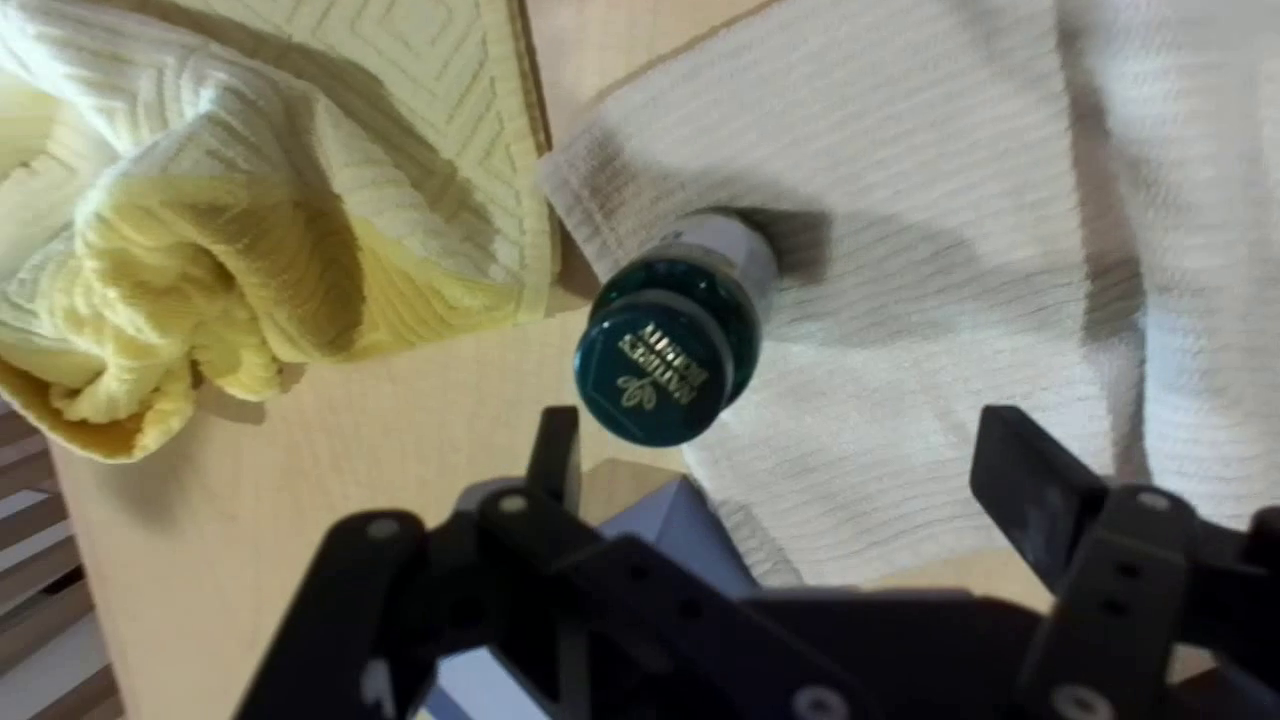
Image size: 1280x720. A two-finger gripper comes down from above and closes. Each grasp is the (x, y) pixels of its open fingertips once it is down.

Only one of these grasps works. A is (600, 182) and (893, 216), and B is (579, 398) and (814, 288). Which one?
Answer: B

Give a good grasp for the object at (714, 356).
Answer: [[578, 256], [779, 401]]

